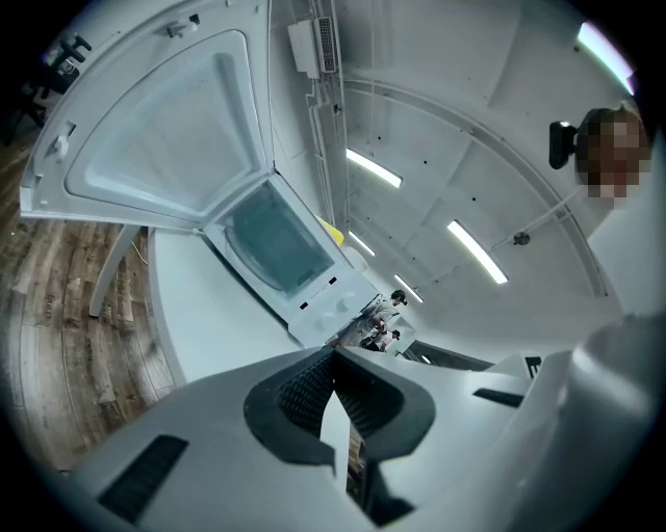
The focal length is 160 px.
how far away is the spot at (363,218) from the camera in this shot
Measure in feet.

16.0 ft.

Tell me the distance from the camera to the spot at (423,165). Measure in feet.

7.6 ft.

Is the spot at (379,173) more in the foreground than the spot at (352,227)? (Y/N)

Y

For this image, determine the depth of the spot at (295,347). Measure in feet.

Roughly 1.2 ft.

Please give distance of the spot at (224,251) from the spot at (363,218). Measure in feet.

About 16.2 ft, straight-line.

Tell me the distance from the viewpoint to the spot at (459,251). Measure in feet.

Somewhere near 9.6 ft.

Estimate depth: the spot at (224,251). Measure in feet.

Around 1.1 ft.

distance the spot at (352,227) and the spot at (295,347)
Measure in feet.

They're about 18.0 ft apart.

